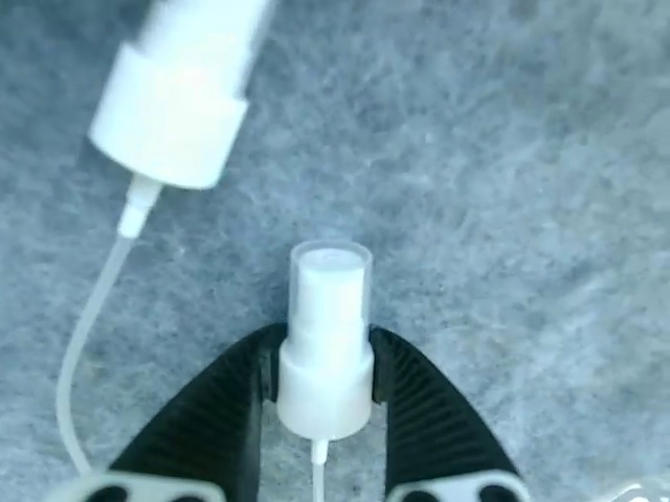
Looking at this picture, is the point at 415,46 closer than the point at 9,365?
Yes

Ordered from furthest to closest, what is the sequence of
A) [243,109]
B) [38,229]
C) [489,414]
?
[489,414], [38,229], [243,109]

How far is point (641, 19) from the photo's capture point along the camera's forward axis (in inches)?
3.36

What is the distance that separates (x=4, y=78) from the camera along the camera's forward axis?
91mm

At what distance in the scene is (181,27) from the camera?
0.239 ft

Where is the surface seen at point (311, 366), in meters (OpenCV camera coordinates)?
(-0.007, 0.024, 0.098)

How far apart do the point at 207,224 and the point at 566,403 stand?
0.332 feet

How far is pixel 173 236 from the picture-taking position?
4.12 inches

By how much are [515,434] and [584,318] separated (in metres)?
0.039

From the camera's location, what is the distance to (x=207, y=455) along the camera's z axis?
8.2 centimetres

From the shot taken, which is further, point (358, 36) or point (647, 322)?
point (647, 322)

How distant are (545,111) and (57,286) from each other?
113mm

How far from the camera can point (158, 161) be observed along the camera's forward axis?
7.7 centimetres

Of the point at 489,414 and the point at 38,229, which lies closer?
the point at 38,229

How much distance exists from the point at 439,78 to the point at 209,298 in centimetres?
7.0

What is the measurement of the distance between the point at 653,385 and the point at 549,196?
62 millimetres

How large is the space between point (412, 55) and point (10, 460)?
0.501 ft

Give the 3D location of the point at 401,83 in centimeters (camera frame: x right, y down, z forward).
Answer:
(1.0, -3.2, 9.1)

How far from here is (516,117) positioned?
0.305ft

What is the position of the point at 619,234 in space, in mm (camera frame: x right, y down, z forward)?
(59, -4, 103)

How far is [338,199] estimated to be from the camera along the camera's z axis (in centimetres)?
10.1

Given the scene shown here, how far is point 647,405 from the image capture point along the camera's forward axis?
12.4 centimetres

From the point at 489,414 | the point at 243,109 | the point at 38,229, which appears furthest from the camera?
the point at 489,414
